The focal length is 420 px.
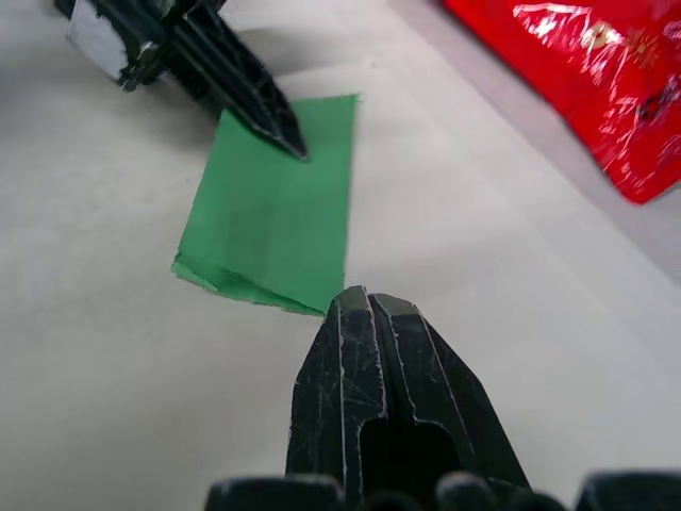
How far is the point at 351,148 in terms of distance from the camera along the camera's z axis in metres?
0.199

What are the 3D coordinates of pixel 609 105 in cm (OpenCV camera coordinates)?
(13.8, -7.6, 21.2)

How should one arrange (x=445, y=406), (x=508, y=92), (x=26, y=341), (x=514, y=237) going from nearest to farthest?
1. (x=445, y=406)
2. (x=26, y=341)
3. (x=514, y=237)
4. (x=508, y=92)

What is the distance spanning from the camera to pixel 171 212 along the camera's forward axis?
0.163 m

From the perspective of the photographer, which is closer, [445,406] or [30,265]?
[445,406]

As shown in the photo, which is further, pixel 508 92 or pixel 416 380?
pixel 508 92

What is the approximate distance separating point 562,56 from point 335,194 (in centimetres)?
14.8

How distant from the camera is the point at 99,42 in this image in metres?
0.150

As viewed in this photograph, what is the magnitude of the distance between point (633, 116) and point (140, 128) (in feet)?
0.772

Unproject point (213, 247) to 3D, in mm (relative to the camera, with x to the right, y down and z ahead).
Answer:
(-48, -2, 158)

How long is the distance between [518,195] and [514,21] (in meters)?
0.103

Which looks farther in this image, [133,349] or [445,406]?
[133,349]

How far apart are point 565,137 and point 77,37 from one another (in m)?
0.240

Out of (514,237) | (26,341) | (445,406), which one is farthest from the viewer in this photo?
(514,237)

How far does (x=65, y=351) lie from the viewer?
0.130 metres

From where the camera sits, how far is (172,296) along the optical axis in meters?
0.147

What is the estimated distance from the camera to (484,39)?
0.809ft

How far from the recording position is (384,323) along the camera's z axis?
0.250 ft

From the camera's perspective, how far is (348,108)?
0.212 metres

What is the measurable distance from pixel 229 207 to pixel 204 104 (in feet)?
0.198

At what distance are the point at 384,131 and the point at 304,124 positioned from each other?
0.040m

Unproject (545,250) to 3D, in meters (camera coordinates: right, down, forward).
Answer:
(0.091, -0.001, 0.185)

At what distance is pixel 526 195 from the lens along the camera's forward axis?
7.95 inches
